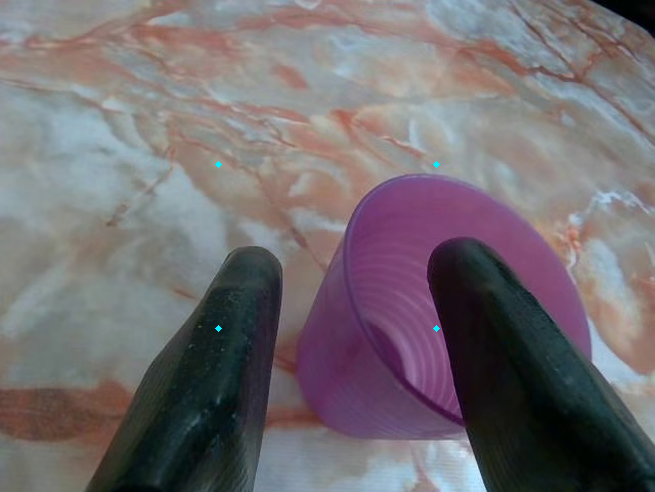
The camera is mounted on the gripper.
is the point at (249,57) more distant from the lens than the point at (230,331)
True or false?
True.
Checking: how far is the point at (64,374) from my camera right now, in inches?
5.5
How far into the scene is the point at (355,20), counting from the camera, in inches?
13.7
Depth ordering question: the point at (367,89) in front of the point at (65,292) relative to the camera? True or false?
False.
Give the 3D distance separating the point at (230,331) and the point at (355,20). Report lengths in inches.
13.9
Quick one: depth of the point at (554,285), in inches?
5.2
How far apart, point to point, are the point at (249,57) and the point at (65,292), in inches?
7.4
